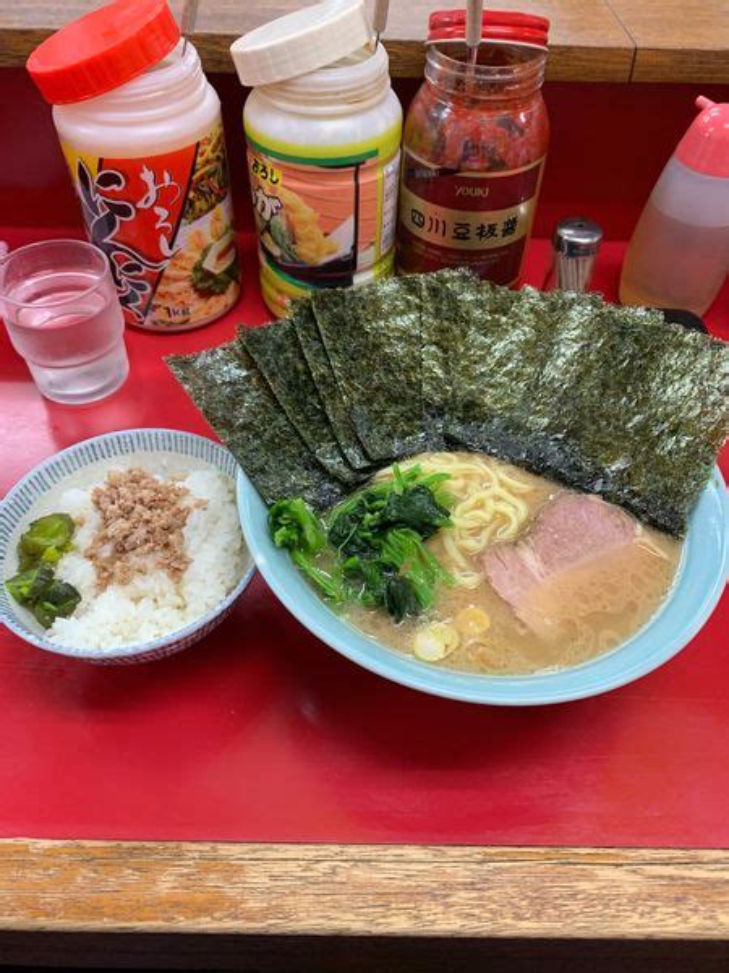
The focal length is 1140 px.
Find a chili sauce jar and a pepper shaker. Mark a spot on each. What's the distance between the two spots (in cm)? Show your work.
Chili sauce jar: at (475, 148), depth ≈ 61.2 cm
Pepper shaker: at (574, 253), depth ≈ 66.1 cm
Offset across the image ≈ 7.8 cm
Depth offset = 66.1 - 61.2 = 4.9 cm
Total distance = sqrt(offset across the image^2 + depth offset^2) = sqrt(7.8^2 + 4.9^2) = 9.2 cm
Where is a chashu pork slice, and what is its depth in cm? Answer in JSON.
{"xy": [556, 550], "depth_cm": 56.6}
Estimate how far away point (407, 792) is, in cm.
50.4
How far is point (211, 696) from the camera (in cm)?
53.4
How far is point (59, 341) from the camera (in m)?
0.633
